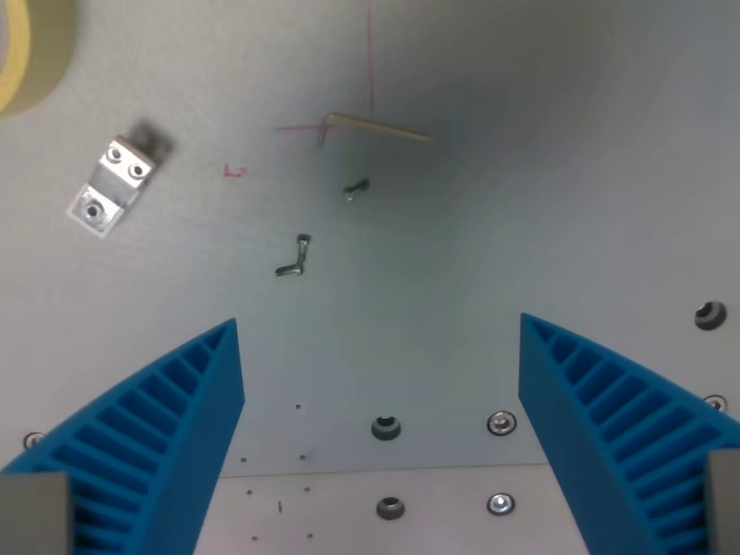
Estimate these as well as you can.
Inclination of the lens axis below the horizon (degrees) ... 68°
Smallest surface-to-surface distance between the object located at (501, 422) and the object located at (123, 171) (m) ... 0.237 metres
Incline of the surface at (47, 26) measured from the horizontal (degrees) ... 90°
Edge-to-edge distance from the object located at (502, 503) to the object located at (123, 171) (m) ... 0.276 metres
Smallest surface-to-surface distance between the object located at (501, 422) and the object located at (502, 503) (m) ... 0.041 metres
